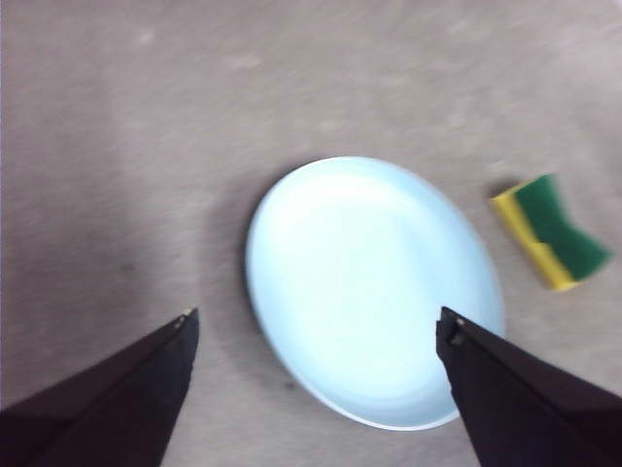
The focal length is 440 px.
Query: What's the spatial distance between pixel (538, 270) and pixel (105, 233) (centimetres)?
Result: 37.2 cm
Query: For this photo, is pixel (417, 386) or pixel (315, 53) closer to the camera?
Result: pixel (417, 386)
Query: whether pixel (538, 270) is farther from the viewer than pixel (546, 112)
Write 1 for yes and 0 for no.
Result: 0
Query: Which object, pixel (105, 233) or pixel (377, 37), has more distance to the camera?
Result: pixel (377, 37)
